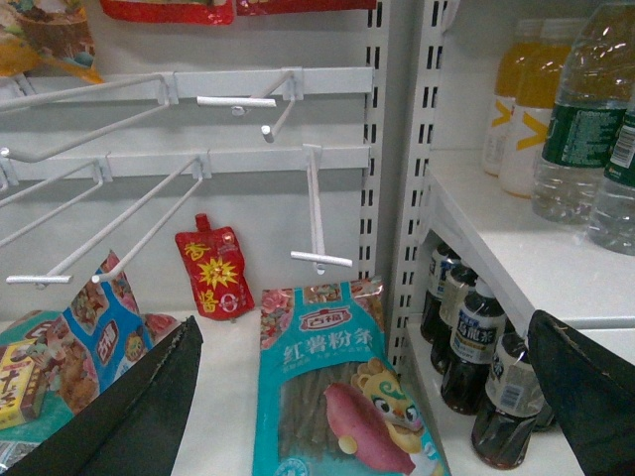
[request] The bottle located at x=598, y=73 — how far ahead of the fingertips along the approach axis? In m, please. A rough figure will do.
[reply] For the fingertips to be even with the bottle located at x=598, y=73, the arm must advance 0.29 metres.
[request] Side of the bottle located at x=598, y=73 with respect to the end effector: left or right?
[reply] The bottle located at x=598, y=73 lies to the gripper's right.
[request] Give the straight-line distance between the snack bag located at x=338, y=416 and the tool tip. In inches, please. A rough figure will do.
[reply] Measured from the fingertips, the snack bag located at x=338, y=416 is 14 inches away.
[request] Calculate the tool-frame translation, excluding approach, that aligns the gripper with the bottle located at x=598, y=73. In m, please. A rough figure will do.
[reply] The sideways and vertical offset from the gripper's axis to the bottle located at x=598, y=73 is 0.23 metres to the right and 0.03 metres up.
